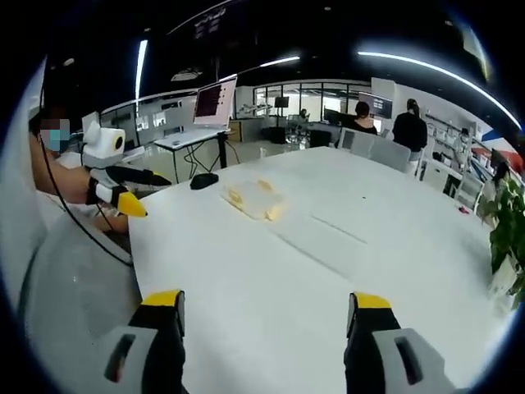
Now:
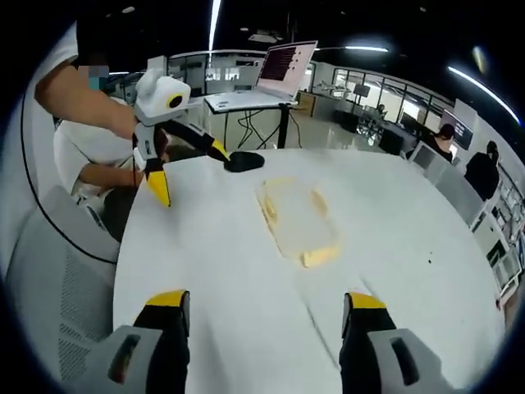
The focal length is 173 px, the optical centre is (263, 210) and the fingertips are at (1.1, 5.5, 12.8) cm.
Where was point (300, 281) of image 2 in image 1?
[270, 228]
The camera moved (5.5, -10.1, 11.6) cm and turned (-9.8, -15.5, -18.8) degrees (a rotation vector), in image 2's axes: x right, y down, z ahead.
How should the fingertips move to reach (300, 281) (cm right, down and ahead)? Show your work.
Match in image 1: (270, 228)
Lens distortion: too large to triangulate
Depth ≈ 21.9 cm
Right of the camera ≈ 5.0 cm
Down from the camera ≈ 9.8 cm
Offset = (right, down, depth) − fingertips = (5.0, 9.8, 21.9) − (1.1, 5.5, 12.8) = (3.9, 4.3, 9.1) cm
Between the fingers? no
